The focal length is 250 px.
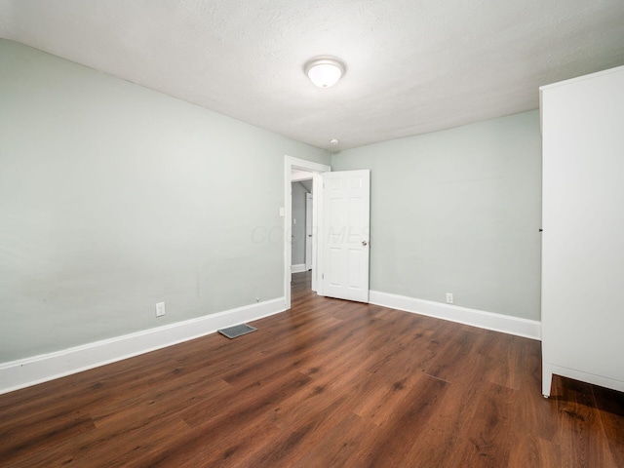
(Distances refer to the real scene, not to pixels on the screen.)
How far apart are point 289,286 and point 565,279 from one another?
2.96 metres

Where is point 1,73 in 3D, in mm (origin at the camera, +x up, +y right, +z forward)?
(1135, -2198, 1792)

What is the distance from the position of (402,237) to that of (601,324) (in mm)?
2277

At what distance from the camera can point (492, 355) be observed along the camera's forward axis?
95.8 inches

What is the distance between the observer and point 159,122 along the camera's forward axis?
2520 millimetres

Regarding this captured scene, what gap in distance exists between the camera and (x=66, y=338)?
6.72ft

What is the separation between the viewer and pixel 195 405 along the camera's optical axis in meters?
1.74

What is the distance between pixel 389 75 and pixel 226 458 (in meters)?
2.88

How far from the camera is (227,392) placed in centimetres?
187

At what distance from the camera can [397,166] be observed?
12.5ft

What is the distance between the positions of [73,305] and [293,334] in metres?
2.00

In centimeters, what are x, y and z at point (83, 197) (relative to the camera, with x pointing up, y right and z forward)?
(30, -191, 211)

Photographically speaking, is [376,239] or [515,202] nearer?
[515,202]

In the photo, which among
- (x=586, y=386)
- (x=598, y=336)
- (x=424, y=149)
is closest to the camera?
(x=598, y=336)

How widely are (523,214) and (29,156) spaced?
15.2 feet

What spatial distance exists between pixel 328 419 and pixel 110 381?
5.64 feet

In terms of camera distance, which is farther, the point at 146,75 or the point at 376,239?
the point at 376,239

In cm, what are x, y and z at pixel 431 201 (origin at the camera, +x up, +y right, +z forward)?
(45, 166, 352)

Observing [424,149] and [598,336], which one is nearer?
[598,336]

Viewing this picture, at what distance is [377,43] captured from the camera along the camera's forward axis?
5.82 ft

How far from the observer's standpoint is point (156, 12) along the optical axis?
155 centimetres

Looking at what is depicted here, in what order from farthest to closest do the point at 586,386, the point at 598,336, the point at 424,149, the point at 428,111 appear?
the point at 424,149, the point at 428,111, the point at 586,386, the point at 598,336

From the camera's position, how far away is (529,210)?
2.83 m
